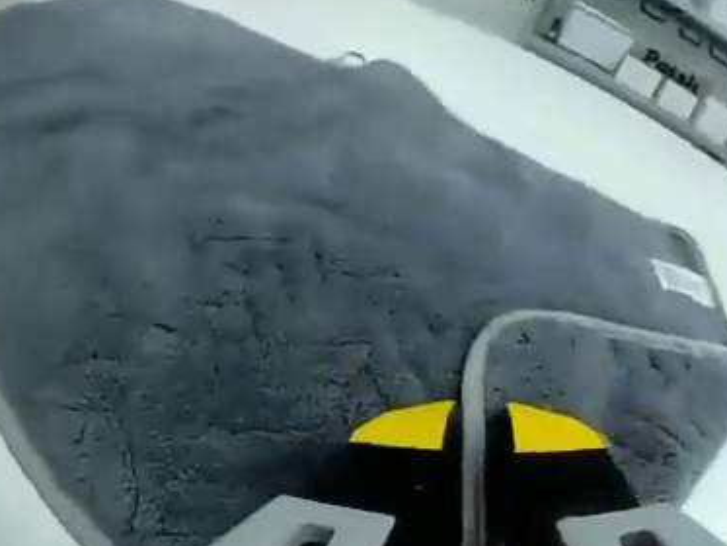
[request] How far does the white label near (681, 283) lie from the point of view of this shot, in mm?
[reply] 210 millimetres
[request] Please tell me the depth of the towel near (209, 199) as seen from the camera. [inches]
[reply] 6.3 inches
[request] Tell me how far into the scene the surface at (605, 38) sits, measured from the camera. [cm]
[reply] 162.0 centimetres
